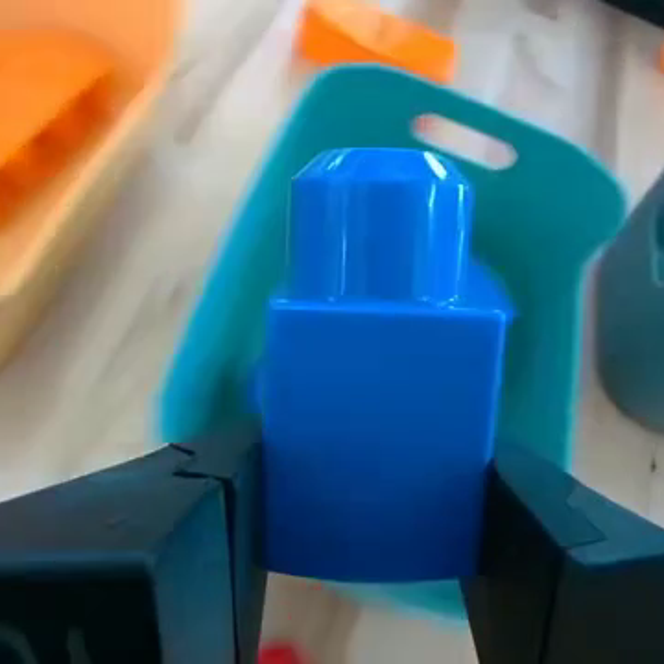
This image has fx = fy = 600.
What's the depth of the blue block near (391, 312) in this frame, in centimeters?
Depth: 8.3 cm.
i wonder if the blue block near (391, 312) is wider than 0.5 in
Yep
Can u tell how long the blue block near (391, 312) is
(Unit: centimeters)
Maybe 6.4 cm.
